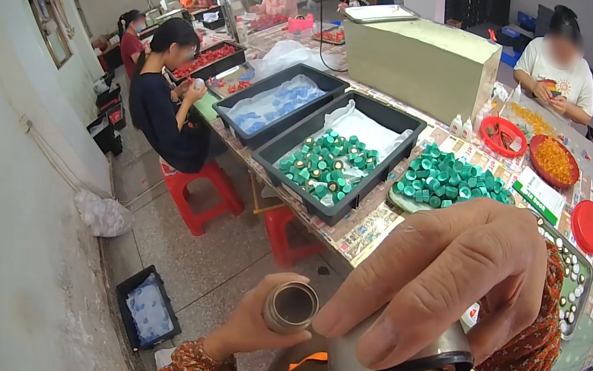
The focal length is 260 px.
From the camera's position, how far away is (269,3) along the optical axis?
235.3cm

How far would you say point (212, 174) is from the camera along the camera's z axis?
1414mm

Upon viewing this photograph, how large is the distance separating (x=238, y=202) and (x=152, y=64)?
993 millimetres

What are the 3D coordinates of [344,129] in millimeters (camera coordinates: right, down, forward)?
(163, -186, 860)

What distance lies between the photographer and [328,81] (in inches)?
43.57

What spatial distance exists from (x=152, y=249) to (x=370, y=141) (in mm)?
1554

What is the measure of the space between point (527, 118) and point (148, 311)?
213.7cm

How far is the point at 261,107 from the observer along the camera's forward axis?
106.5cm

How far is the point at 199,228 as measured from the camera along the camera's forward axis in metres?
1.59

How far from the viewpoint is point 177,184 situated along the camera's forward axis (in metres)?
1.32

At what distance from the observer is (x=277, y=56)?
103.4 centimetres

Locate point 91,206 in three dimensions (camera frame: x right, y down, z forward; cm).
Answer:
(-138.7, 16.0, 139.3)

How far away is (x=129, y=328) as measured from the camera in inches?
44.49

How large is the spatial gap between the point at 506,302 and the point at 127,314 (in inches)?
68.31

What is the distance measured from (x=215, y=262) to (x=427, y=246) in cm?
156.9

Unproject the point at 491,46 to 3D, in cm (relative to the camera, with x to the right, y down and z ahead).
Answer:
(70.9, -48.5, 65.4)

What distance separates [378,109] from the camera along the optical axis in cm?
84.5
